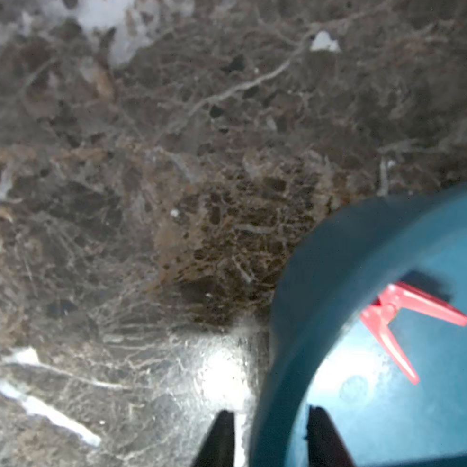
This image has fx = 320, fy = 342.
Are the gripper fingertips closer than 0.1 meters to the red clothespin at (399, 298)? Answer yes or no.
Yes.
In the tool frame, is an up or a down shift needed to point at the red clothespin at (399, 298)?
Up.
